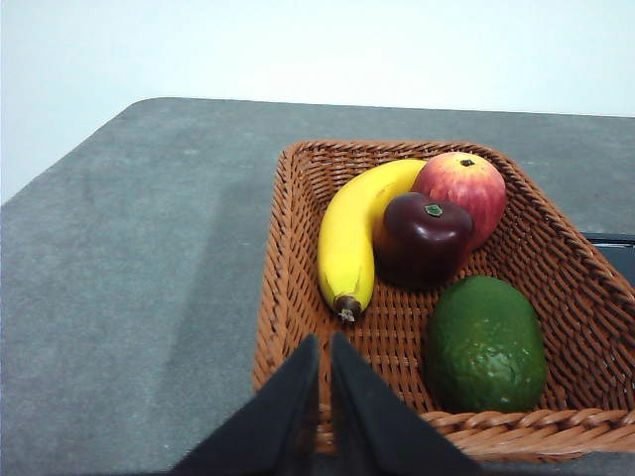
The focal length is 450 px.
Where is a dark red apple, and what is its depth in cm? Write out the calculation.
Position in the image: (424, 239)
Edges: (399, 287), (445, 200)
Apparent span = √((445 − 399)² + (287 − 200)²) = 98 px
Physical span ≈ 6.4 cm
Distance = focal length × physical span ÷ apparent span = 450 × 6.4 ÷ 98 = 29.4 cm
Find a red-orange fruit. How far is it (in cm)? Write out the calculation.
Position in the image: (464, 188)
Edges: (432, 158), (497, 221)
Apparent span = √((497 − 432)² + (221 − 158)²) = 91 px
Physical span ≈ 6.6 cm
Distance = focal length × physical span ÷ apparent span = 450 × 6.6 ÷ 91 = 32.6 cm
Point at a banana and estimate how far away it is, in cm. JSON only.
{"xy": [351, 239], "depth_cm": 28.8}
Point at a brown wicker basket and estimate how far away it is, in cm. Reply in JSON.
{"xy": [287, 297], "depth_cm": 22.7}
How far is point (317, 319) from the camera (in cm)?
26.5
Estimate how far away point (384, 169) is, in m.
0.366
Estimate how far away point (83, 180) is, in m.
0.448
